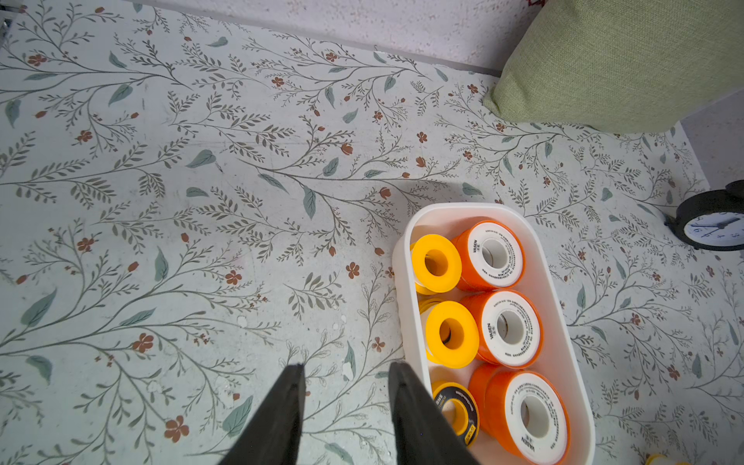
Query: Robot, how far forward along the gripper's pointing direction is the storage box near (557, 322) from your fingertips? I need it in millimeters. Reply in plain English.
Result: Along where the gripper points, the separation between its tips and the storage box near (557, 322) is 137 millimeters.
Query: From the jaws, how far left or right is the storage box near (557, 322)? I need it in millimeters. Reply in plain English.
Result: The sideways correction needed to align the end effector with the storage box near (557, 322) is 210 millimeters right.
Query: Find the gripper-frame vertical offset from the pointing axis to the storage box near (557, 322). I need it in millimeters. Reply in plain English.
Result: The TCP, moving up or down in the gripper frame to center on the storage box near (557, 322), needs to go 112 millimeters down.
